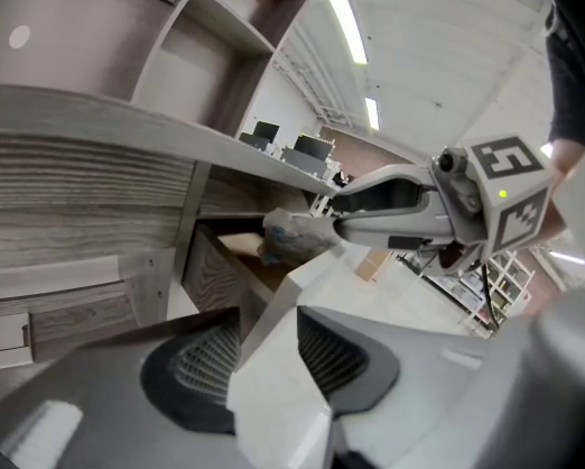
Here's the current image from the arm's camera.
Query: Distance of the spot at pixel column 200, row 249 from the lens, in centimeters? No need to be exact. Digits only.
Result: 13
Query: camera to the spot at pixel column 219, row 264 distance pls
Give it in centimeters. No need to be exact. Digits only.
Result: 12
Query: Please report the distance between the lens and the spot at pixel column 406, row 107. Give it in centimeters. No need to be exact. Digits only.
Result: 251
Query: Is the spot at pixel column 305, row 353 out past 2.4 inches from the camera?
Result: yes
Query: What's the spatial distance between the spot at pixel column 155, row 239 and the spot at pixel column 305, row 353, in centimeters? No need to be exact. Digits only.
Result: 13
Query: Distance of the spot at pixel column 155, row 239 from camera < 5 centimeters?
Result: no
